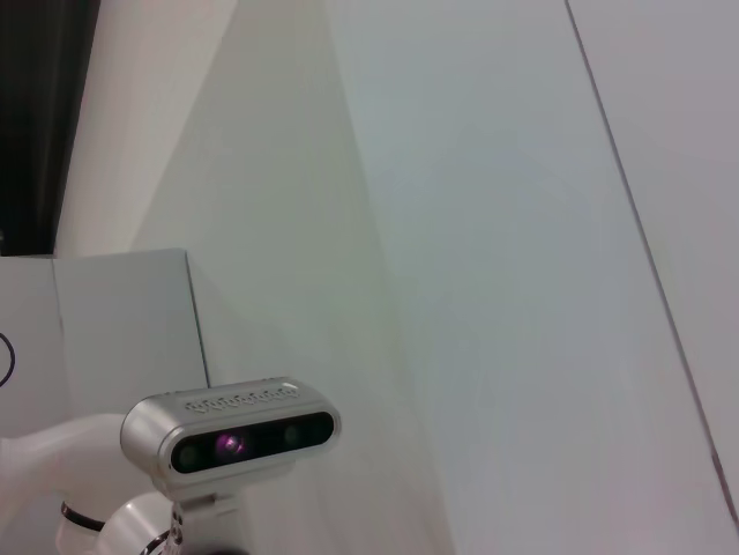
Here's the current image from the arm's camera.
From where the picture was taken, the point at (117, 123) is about 286.8 centimetres away.
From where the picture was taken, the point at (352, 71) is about 96.2 centimetres away.
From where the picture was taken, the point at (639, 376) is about 58.8 centimetres away.
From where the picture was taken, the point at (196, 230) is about 205.3 centimetres away.
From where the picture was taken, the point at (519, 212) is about 69.8 centimetres away.
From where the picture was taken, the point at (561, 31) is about 63.9 centimetres away.
